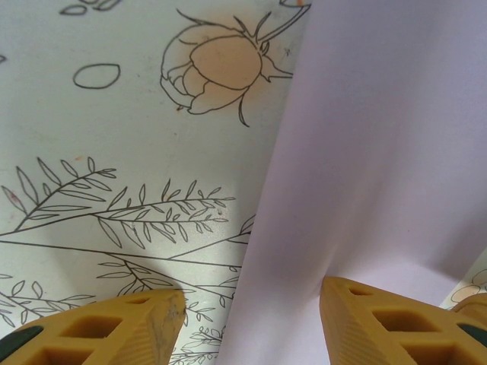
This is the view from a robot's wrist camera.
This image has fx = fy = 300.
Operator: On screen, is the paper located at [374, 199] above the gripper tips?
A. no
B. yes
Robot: B. yes
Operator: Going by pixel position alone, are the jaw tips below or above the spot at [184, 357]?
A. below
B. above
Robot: B. above
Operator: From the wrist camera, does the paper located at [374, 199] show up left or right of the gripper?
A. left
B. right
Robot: B. right
